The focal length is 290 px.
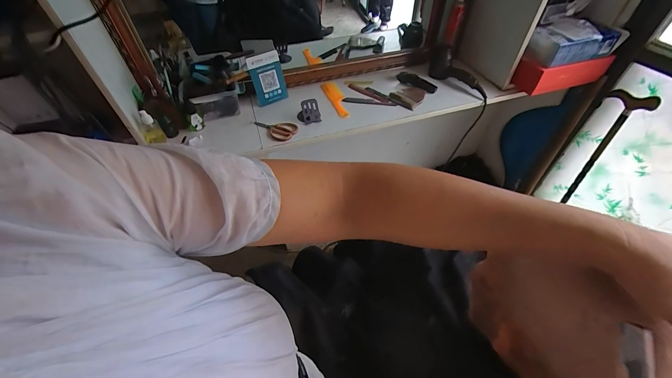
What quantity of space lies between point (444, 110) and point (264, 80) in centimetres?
66.6

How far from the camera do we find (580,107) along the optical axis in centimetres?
116.8

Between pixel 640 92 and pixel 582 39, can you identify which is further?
pixel 640 92

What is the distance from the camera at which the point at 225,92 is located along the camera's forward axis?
95.6cm

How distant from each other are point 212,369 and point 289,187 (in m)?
0.133

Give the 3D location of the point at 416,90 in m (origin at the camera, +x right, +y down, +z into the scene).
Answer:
(0.315, -0.387, 1.139)

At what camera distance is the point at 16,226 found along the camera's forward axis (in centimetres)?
13.3

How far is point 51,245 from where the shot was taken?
141 mm

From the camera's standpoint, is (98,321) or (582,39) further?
(582,39)

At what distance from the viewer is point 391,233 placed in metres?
0.261

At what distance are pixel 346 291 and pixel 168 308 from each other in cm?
64.6

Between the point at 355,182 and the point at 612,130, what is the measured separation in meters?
1.419

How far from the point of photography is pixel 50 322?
13.4 cm

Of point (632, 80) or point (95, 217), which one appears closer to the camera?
point (95, 217)

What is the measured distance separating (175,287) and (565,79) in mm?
1358

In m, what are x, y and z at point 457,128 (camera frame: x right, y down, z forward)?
(0.482, -0.239, 1.156)

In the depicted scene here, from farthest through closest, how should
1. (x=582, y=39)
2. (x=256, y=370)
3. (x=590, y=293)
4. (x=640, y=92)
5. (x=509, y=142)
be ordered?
(x=509, y=142), (x=640, y=92), (x=582, y=39), (x=590, y=293), (x=256, y=370)

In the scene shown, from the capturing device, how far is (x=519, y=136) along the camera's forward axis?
4.965 feet

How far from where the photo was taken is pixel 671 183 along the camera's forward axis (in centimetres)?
107.2

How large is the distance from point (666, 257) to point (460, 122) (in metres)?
1.018

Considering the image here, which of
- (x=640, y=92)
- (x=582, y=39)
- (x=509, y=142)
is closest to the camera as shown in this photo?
(x=582, y=39)

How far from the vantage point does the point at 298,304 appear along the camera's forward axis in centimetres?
64.3

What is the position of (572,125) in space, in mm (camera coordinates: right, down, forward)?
(997, -266, 1225)
